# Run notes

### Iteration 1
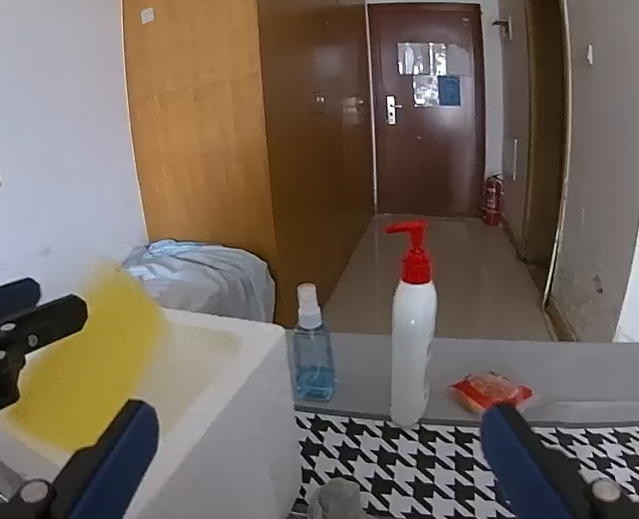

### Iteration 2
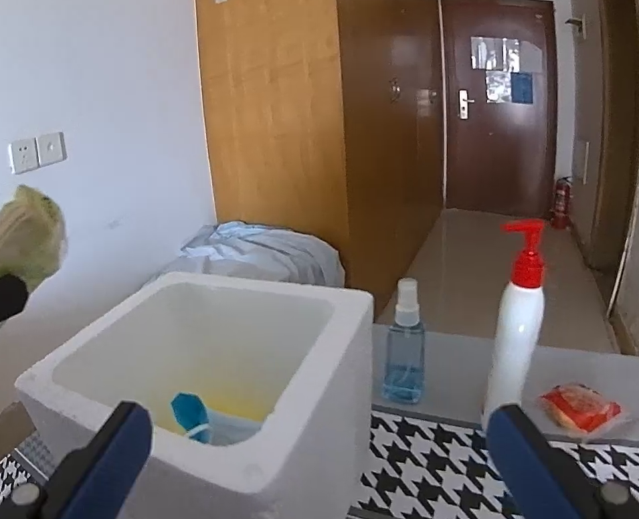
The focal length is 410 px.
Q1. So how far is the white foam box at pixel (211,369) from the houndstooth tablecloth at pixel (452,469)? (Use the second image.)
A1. 0.2m.

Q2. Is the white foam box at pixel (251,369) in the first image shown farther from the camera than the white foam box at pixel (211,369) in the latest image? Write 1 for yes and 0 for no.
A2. 0

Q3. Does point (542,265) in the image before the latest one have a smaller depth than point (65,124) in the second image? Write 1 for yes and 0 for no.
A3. 0

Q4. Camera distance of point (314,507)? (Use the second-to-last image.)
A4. 0.3m.

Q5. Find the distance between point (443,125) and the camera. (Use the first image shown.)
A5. 3.5m.

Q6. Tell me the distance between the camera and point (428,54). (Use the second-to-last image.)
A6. 3.3m.

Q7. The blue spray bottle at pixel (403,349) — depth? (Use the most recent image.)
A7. 0.4m.

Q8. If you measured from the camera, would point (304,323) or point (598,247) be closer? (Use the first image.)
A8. Point (304,323).

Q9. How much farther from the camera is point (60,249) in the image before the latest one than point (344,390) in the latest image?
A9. 1.0m.

